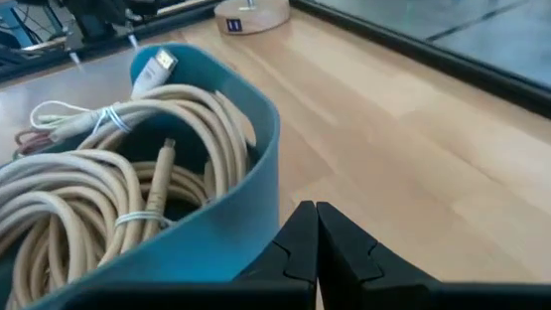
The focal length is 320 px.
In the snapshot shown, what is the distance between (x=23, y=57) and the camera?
59.9 cm

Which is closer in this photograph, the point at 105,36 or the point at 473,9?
the point at 105,36

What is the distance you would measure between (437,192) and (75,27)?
28.06 inches

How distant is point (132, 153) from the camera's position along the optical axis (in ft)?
0.845

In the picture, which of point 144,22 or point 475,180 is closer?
point 475,180

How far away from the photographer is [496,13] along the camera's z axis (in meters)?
2.448

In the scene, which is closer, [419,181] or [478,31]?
[419,181]

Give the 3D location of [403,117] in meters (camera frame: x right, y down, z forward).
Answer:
(0.130, -0.038, 0.323)

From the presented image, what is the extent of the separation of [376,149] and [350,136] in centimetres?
3.1

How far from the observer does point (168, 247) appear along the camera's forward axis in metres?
0.130

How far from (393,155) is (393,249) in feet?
0.319

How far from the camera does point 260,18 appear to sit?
56.0 centimetres

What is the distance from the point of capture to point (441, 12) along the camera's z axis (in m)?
2.650

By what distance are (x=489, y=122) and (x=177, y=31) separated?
0.578 metres

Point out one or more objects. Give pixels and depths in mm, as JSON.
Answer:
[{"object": "teal basket", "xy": [234, 226], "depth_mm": 150}]

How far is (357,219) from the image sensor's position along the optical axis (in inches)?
9.52

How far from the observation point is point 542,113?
286 mm

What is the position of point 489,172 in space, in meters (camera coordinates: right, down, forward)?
(0.172, 0.014, 0.251)
